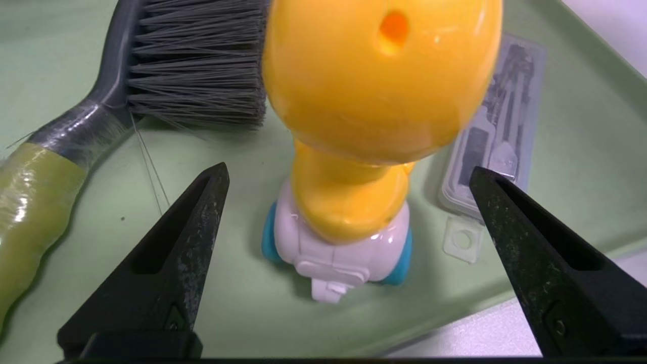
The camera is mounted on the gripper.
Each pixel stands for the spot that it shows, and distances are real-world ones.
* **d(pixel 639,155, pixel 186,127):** 0.246 m
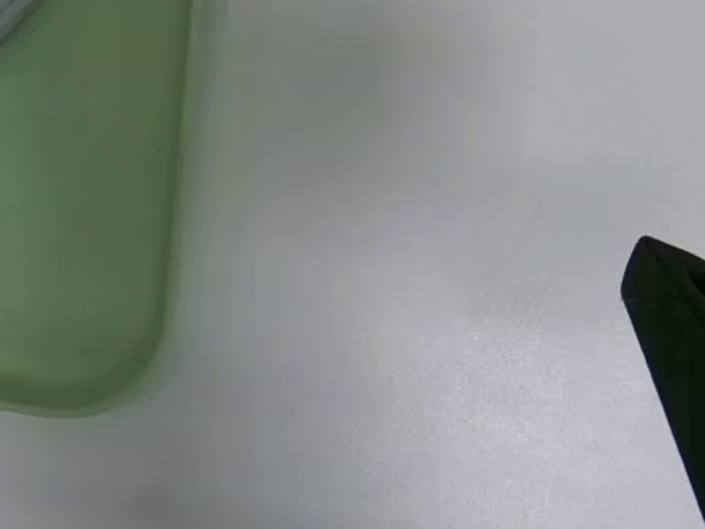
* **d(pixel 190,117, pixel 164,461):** 0.100 m
